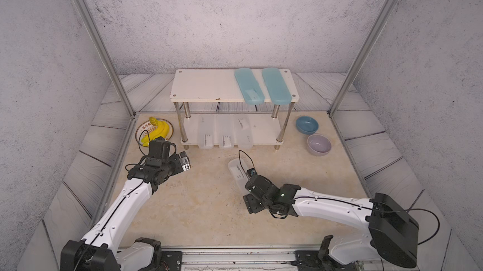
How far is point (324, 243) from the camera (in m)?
0.683
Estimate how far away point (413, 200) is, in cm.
74.9
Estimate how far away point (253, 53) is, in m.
1.001
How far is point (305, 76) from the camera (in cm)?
110.0
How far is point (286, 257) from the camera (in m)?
0.766
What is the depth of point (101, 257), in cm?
38.8
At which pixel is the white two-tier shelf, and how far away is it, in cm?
(218, 85), 86.0 cm
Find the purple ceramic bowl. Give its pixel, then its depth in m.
(319, 145), 1.050 m
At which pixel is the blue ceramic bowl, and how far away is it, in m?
(306, 124), 1.148 m
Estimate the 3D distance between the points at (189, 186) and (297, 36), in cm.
82.0
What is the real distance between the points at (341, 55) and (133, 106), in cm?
113.0
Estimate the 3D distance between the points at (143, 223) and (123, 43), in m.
0.783
